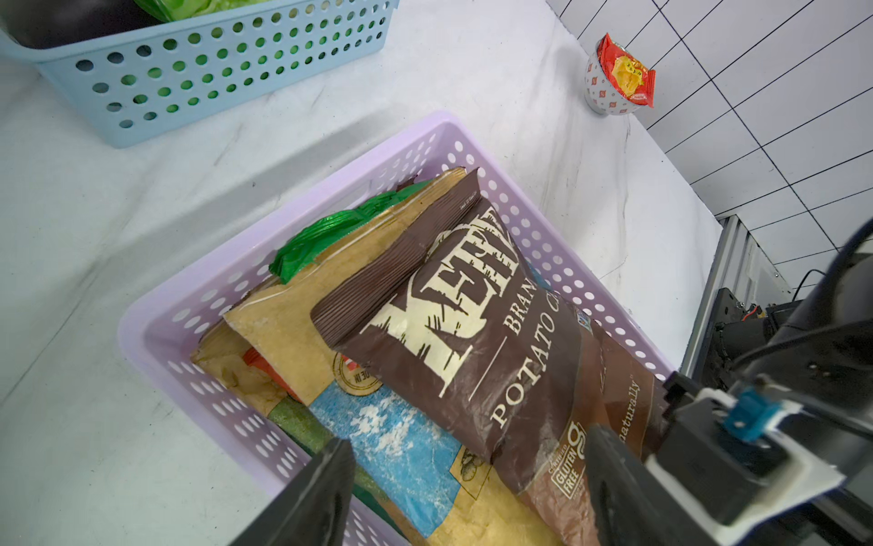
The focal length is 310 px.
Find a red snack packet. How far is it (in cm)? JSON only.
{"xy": [632, 78], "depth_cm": 47.6}
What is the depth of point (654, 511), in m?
0.062
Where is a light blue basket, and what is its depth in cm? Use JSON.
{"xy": [147, 80], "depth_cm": 20.0}
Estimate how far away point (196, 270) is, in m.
0.158
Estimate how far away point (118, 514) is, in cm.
17.5
